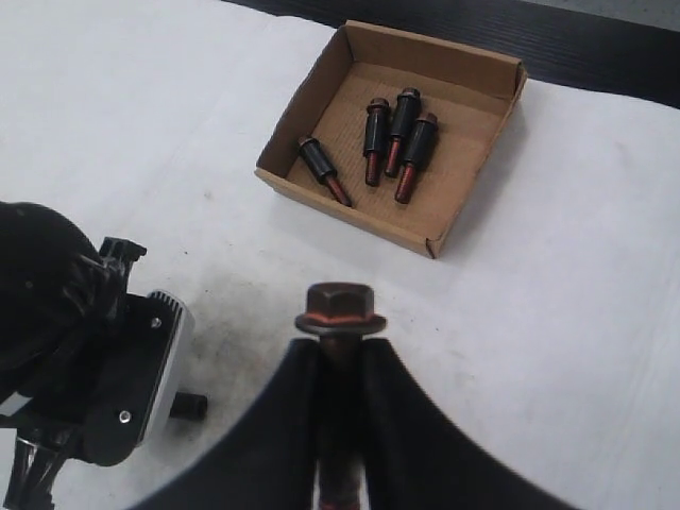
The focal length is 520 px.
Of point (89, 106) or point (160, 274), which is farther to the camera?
point (89, 106)

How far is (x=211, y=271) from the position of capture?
0.431 metres

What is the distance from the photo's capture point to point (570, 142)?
387 millimetres

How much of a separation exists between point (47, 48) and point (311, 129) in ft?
1.223

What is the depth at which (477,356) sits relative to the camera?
13.76 inches

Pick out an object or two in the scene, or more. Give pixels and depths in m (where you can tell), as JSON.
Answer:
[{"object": "cardboard box", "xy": [351, 207]}, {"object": "copper bolt", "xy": [340, 310], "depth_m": 0.109}]

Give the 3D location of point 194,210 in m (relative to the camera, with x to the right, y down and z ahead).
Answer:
(-0.129, -0.019, 0.459)

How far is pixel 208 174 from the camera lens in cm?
47.0

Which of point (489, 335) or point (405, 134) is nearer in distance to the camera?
point (489, 335)

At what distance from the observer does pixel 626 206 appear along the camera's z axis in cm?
35.8

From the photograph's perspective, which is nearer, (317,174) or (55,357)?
(55,357)

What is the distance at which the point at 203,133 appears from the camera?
49.0 centimetres

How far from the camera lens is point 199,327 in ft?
1.363

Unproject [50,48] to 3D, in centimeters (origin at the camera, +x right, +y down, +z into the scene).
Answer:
(-33.6, -21.3, 60.6)

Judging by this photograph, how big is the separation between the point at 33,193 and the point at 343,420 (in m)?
0.521

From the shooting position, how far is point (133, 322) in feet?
0.898

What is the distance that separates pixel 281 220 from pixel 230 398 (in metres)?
0.144

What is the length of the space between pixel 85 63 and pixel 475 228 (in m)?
0.465
